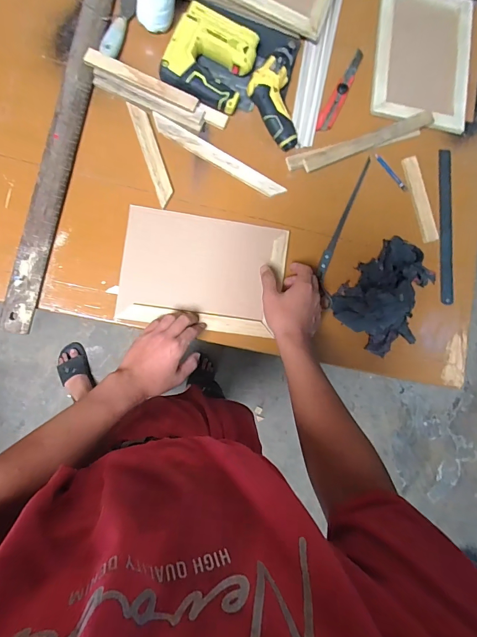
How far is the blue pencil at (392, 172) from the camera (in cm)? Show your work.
Opposite edges: (375, 154), (405, 190)
True size across the line of sight ≈ 9.5 cm
Size in the image = √((405 − 375)² + (190 − 154)²) = 47 px
Focal length ≈ 350 px
Distance from the camera = focal length × true size / size in the image = 350 × 9.5 / 47 = 70.7 cm
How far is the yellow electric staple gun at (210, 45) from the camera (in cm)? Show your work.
Opposite edges: (173, 32), (250, 72)
True size across the line of sight ≈ 16.1 cm
Size in the image = √((250 − 173)² + (72 − 32)²) = 87 px
Distance from the camera = focal length × true size / size in the image = 350 × 16.1 / 87 = 64.8 cm
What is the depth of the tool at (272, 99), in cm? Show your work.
Opposite edges: (278, 48), (284, 151)
True size across the line of sight ≈ 19.6 cm
Size in the image = √((284 − 278)² + (151 − 48)²) = 103 px
Distance from the camera = focal length × true size / size in the image = 350 × 19.6 / 103 = 66.6 cm
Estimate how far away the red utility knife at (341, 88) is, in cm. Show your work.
Opposite edges: (360, 49), (319, 131)
True size across the line of sight ≈ 18.1 cm
Size in the image = √((360 − 319)² + (131 − 49)²) = 92 px
Distance from the camera = focal length × true size / size in the image = 350 × 18.1 / 92 = 68.9 cm
